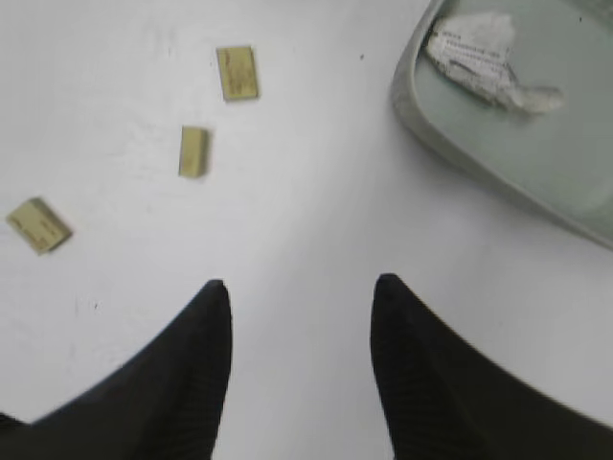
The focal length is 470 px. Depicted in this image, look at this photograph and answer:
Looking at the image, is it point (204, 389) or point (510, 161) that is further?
point (510, 161)

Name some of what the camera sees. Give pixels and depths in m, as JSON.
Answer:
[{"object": "crumpled waste paper", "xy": [488, 57], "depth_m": 0.288}]

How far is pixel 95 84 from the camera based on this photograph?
0.296 meters

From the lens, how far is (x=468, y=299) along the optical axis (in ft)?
1.114

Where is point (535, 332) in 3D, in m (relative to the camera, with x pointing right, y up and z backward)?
(0.167, -0.088, -0.348)

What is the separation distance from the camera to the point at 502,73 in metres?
0.291

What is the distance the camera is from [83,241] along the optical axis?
1.020 feet

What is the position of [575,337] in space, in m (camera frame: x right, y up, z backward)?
(0.197, -0.093, -0.351)

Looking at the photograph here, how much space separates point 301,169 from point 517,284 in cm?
17.7

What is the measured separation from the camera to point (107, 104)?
0.298 m

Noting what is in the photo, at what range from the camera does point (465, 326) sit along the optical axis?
13.49 inches

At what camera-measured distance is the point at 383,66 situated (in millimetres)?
308

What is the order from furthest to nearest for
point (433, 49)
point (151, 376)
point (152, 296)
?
point (152, 296)
point (433, 49)
point (151, 376)

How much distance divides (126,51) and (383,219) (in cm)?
19.8

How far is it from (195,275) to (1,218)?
5.03 inches

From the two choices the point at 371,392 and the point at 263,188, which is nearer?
the point at 263,188

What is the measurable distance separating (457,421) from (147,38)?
0.959 ft

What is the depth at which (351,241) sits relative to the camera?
1.069 ft
